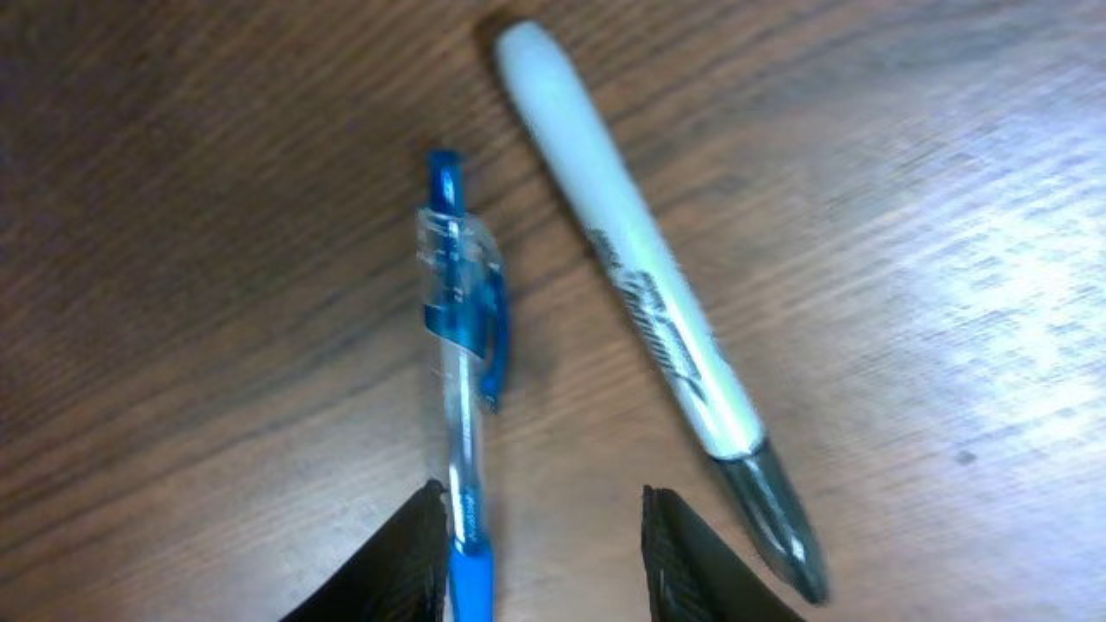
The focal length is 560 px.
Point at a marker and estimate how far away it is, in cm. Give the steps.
Location: (546, 88)
Edges: (640, 329), (696, 298)
Apparent span = sqrt((696 - 640)^2 + (329 - 298)^2) = 64 px
Real span: about 1.1 cm
Depth = focal length * real span / apparent span = 560 * 1.1 / 64 = 9.6 cm
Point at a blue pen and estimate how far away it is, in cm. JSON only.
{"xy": [458, 253], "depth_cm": 10.4}
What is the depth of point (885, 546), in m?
0.130
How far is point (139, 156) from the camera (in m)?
0.112
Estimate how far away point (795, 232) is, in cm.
10.3
